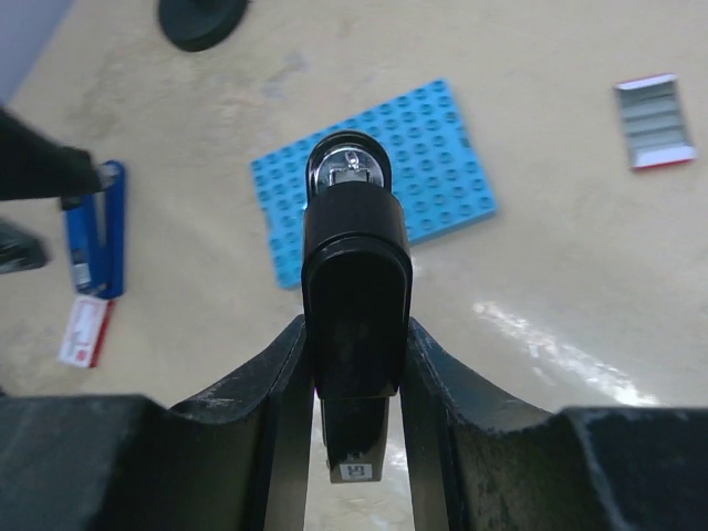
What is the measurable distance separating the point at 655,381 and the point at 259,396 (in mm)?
316

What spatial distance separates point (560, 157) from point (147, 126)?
0.422 metres

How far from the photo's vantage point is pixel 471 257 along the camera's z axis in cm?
35.0

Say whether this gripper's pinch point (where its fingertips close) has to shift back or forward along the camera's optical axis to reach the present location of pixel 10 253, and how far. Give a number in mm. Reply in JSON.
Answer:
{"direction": "forward", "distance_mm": 18}

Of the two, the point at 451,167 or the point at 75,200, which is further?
the point at 75,200

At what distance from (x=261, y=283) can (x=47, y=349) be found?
258 mm

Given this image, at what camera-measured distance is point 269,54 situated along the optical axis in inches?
17.63

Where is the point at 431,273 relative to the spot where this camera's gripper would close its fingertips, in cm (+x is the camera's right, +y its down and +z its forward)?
(5.8, -1.7, 20.7)

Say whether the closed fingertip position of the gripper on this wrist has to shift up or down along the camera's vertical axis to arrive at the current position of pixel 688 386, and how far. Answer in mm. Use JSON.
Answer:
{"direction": "down", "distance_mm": 60}

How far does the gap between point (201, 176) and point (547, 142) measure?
1.070 ft

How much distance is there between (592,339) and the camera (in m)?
0.314

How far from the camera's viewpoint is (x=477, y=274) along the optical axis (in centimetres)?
34.6

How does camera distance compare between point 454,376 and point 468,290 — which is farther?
point 468,290

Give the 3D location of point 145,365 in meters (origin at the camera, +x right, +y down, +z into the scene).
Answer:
(-0.210, 0.090, 0.417)

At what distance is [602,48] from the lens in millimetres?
353

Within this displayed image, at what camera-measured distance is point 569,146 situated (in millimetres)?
345

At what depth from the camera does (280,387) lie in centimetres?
8.4

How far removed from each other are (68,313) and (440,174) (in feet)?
1.341

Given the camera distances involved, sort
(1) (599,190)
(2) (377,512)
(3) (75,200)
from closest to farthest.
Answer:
(2) (377,512)
(1) (599,190)
(3) (75,200)

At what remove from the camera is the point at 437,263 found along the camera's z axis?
1.172 feet

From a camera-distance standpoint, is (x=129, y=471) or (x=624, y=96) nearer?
(x=129, y=471)

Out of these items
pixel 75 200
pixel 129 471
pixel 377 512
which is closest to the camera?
pixel 129 471

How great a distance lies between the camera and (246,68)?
45.3cm

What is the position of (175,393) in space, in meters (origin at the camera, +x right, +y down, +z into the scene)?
(-0.174, 0.112, 0.402)

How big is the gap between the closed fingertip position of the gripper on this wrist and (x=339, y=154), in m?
0.064

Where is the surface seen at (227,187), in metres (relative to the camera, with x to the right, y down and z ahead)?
(-0.134, -0.084, 0.430)

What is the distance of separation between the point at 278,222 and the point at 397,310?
0.947 feet
